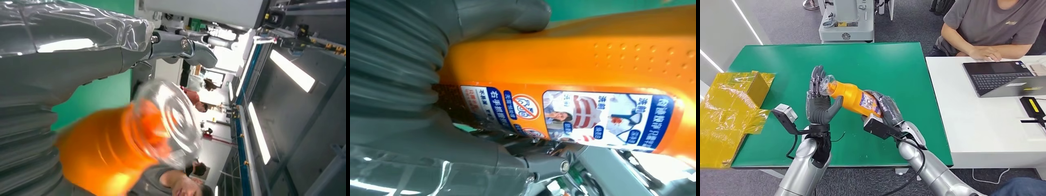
How far does the camera sit from the point at (221, 43)?
A) 0.89 m
B) 0.56 m
C) 0.36 m
D) 1.41 m
D)

Taking depth into account, what's the distance between the point at (217, 41) and the point at (221, 43)?
A) 0.01 m
B) 0.02 m
C) 0.06 m
D) 0.04 m
D)

Report the depth value at the point at (217, 41).
A) 1.41 m
B) 0.98 m
C) 2.02 m
A)

